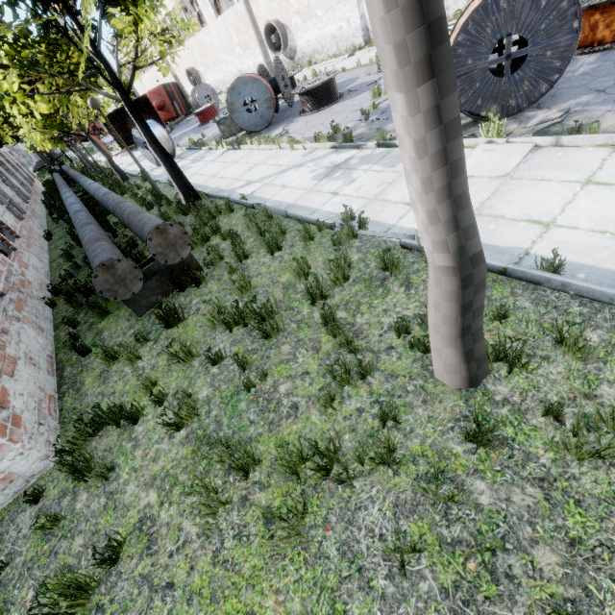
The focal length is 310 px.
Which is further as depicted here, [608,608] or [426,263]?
[426,263]

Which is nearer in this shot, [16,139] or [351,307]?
[351,307]

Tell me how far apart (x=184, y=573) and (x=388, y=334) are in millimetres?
3001

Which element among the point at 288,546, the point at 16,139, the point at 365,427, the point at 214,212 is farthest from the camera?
the point at 16,139

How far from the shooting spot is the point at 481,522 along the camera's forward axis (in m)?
2.21

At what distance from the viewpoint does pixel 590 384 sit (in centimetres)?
255

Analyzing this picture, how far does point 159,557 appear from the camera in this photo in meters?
2.84

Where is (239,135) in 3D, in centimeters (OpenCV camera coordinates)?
(-336, -855, 1523)

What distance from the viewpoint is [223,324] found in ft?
14.8

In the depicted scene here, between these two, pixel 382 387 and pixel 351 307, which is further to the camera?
pixel 351 307

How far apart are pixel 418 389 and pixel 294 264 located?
313 centimetres

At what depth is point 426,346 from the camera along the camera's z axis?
320cm

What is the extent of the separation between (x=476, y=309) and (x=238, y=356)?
305cm

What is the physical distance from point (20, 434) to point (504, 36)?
32.0 ft

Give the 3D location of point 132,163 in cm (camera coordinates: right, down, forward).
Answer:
(-1259, -1031, 2208)

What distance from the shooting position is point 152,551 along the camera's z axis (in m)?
2.91

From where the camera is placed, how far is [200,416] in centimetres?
382

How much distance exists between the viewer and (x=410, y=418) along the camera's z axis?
9.48 feet

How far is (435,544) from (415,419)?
0.93 m

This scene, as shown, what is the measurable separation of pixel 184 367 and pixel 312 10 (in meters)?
26.0

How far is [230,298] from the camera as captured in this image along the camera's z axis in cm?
542

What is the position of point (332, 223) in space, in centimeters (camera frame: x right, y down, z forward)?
(47, -155, 565)

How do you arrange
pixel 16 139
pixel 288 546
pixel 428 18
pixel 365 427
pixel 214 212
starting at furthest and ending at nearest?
pixel 16 139, pixel 214 212, pixel 365 427, pixel 288 546, pixel 428 18
